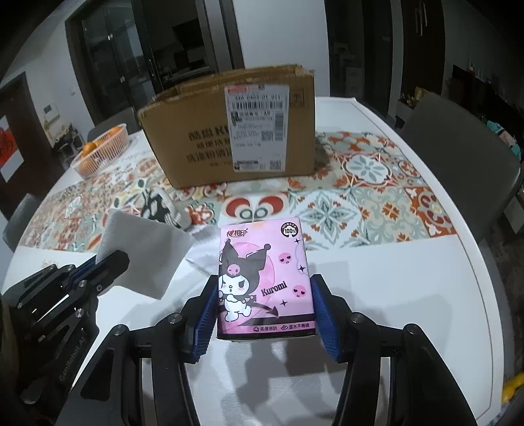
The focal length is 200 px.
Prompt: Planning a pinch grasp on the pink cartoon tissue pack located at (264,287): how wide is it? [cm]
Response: 5.1 cm

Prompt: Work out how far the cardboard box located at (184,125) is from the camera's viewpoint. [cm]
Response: 22.3 cm

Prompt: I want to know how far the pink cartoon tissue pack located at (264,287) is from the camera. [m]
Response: 0.105 m

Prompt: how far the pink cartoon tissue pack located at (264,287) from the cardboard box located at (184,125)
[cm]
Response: 22.6 cm

